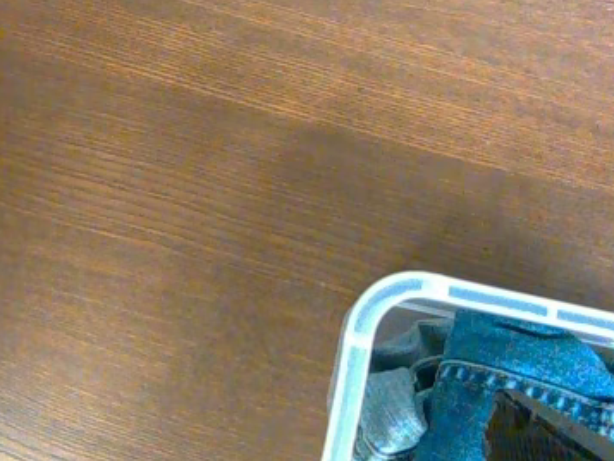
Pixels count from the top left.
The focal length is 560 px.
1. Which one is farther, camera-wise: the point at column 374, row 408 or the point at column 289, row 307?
the point at column 289, row 307
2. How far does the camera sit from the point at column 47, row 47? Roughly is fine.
Depth: 36 centimetres.
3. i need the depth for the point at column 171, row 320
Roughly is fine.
36 centimetres.
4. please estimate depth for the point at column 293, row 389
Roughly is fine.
Around 36 centimetres.
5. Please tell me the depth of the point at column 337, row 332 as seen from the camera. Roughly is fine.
Roughly 36 centimetres.
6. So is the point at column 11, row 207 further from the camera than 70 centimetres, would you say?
No.
